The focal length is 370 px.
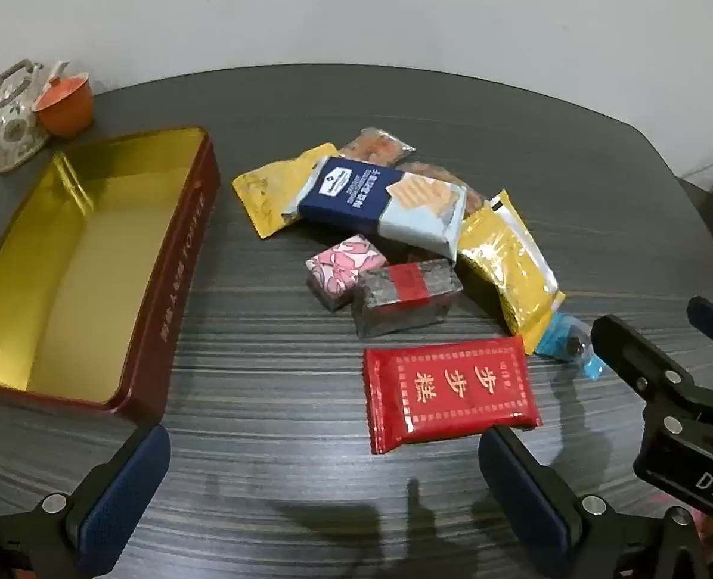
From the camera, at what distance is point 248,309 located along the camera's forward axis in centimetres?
23.2

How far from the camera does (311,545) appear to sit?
0.518ft

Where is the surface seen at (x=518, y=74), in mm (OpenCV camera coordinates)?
(257, -337, 462)

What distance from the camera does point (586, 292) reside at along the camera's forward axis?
0.267 meters

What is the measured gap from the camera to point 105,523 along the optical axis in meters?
0.052

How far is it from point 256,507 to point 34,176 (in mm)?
457

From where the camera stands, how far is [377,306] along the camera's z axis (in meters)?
0.201

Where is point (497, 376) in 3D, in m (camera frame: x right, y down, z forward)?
(0.086, 0.051, 0.206)

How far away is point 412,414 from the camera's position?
0.191 meters

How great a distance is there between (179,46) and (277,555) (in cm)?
58.3

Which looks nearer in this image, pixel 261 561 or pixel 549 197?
pixel 261 561

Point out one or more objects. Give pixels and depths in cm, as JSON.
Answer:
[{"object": "open tin", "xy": [82, 271], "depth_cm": 23.6}, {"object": "dark bench", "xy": [261, 391], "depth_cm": 20.3}]

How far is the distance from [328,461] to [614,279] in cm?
29.2

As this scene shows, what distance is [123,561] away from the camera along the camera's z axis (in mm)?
134

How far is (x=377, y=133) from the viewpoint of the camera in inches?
12.54

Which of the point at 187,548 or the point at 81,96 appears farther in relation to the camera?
the point at 81,96

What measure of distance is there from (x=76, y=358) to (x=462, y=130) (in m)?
0.425

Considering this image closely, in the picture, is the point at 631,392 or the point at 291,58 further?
the point at 291,58
